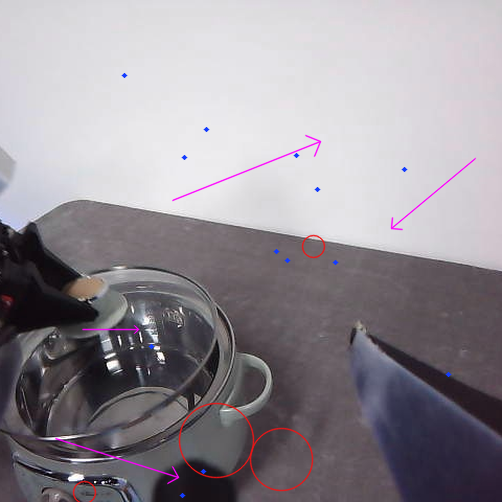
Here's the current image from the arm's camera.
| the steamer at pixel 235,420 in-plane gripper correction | right: 4cm, then down: 22cm |
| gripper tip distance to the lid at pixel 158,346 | 43cm |
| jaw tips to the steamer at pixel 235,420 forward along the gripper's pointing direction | 22cm |
